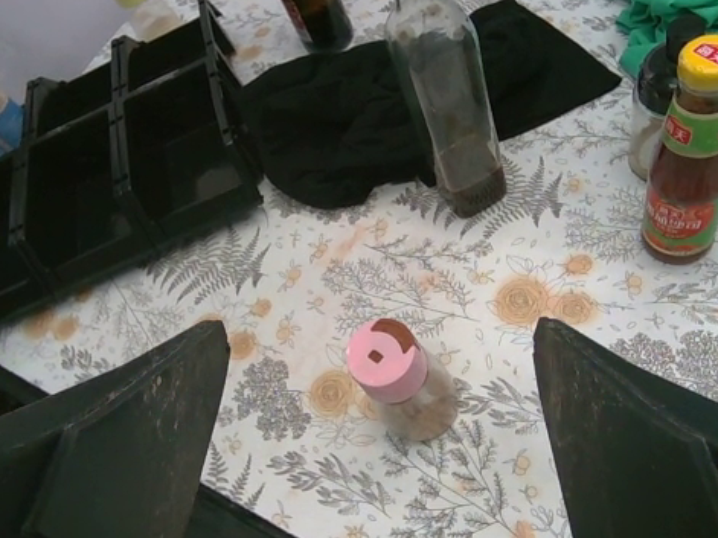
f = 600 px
Which side of the frame should the arm head for if it wants to touch the yellow lid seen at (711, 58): right or left?
Right.
Held up as a printed transparency and seen from its reverse side, which side of the yellow lid would the pink-lidded shaker be on, left or right?
Right.
Counting pixel rows from the top of the image, which of the yellow lid or the pink-lidded shaker has the higher row index?
The pink-lidded shaker.
Using top-left origin pixel coordinates, which of the pink-lidded shaker or the yellow lid has the minimum vertical coordinate?
The yellow lid.
